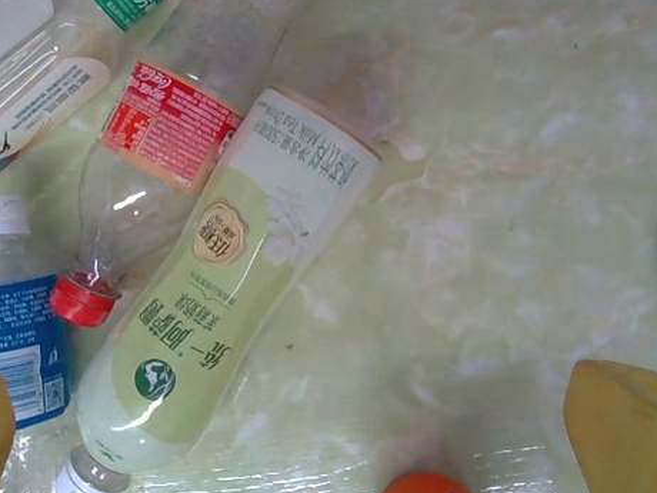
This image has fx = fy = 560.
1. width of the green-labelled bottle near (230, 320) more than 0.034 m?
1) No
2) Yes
2) Yes
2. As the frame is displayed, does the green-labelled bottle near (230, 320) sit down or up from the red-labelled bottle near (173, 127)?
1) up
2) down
2) down
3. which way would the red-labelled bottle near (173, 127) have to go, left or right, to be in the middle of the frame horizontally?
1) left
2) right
2) right
